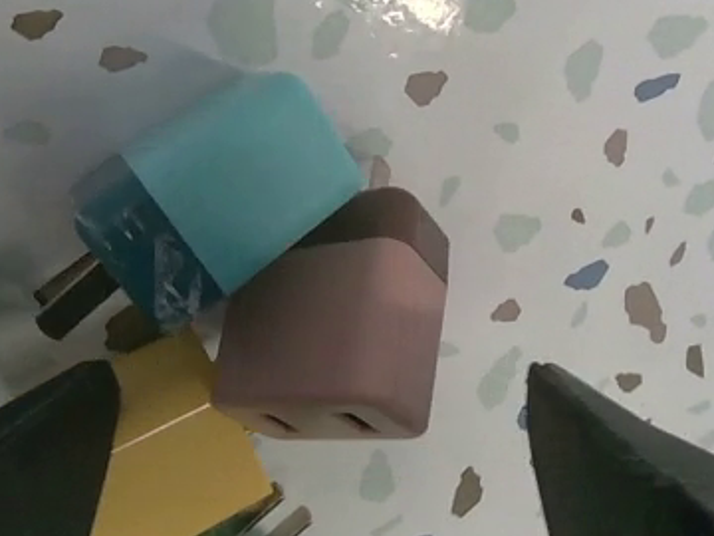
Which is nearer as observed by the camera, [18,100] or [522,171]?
[18,100]

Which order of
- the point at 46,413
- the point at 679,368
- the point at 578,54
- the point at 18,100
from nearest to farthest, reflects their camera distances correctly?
the point at 46,413, the point at 18,100, the point at 578,54, the point at 679,368

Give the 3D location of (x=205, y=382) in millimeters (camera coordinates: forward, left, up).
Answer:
(160, 31, -23)

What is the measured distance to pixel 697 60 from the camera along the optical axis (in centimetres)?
21.5

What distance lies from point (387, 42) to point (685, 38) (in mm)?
92

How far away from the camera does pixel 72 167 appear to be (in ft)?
0.508

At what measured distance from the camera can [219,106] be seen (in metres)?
0.134

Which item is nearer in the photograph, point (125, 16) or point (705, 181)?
point (125, 16)

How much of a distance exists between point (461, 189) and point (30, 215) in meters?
0.102

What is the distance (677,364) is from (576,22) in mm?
134

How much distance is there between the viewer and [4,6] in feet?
0.453

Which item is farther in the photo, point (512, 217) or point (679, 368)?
point (679, 368)

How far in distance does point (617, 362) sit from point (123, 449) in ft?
0.544

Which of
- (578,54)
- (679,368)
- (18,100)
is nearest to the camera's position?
(18,100)

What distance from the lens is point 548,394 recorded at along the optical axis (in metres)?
0.133

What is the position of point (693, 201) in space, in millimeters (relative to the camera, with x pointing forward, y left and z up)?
(238, -105, 21)

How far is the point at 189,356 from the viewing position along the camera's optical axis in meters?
0.164

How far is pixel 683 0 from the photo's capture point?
8.05 inches

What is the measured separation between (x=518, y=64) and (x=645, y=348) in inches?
4.59

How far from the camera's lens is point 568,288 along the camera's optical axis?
0.755ft

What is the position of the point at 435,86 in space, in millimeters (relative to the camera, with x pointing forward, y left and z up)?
(183, -19, 43)

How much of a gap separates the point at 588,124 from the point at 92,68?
12.8cm

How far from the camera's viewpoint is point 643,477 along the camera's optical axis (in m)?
0.091
